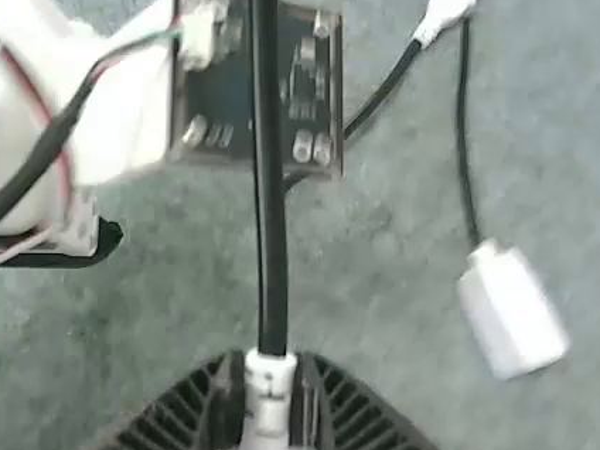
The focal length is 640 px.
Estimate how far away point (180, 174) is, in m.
0.281
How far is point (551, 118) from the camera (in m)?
0.338
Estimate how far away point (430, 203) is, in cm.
30.5
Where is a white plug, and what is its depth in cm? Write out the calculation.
Pixel: (517, 324)
Endpoints: (478, 250), (538, 369)
Span in pixels = √((538 - 478)² + (369 - 250)²) = 133 px
True span ≈ 5.6 cm
Distance = focal length × true span / span in pixels = 640 × 5.6 / 133 = 26.9 cm
